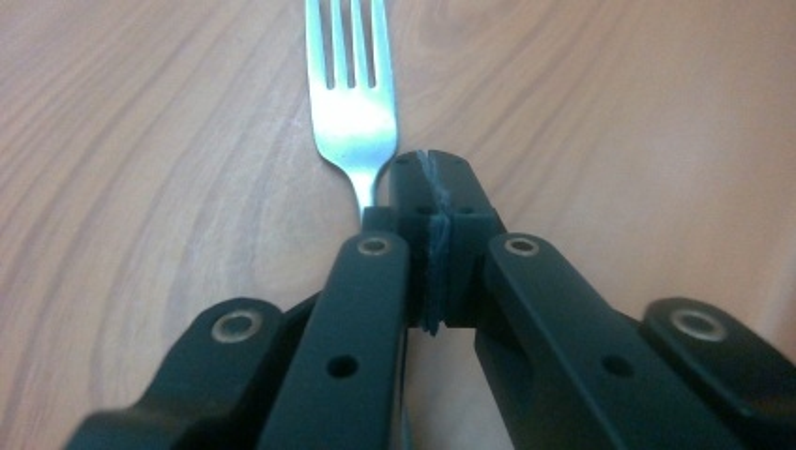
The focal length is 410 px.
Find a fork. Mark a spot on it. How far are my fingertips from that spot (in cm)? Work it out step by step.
Where the fingertips would meet: at (416, 207), depth ~ 10.8 cm
Fork: at (350, 104), depth ~ 11.2 cm
Forward = object depth - fingertip depth = 11.2 - 10.8 = 0.4 cm
Right of the fingertips ~ -1.8 cm
Down from the fingertips ~ -2.9 cm
Total distance = sqrt(forward**2 + right**2 + down**2) = sqrt(0.4**2 + (-1.8)**2 + (-2.9)**2) = 3.4 cm
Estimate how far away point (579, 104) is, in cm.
12.5
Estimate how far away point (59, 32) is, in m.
0.105
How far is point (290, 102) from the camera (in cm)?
11.1
